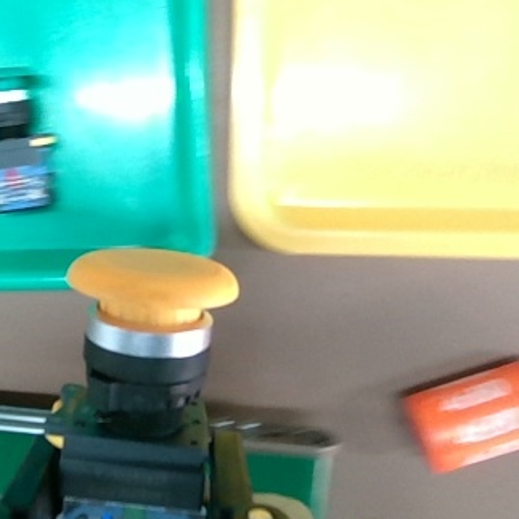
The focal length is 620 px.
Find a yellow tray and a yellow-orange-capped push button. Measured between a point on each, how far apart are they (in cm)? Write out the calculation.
Yellow tray: at (463, 29), depth: about 34.8 cm
Yellow-orange-capped push button: at (147, 290), depth: about 13.5 cm
Offset across the image: about 21.2 cm
Depth offset = 34.8 - 13.5 = 21.3 cm
Total distance = sqrt(offset across the image^2 + depth offset^2) = sqrt(21.2^2 + 21.3^2) = 30.1 cm
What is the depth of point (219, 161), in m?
0.36
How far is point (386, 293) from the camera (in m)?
0.37
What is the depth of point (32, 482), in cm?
13.3
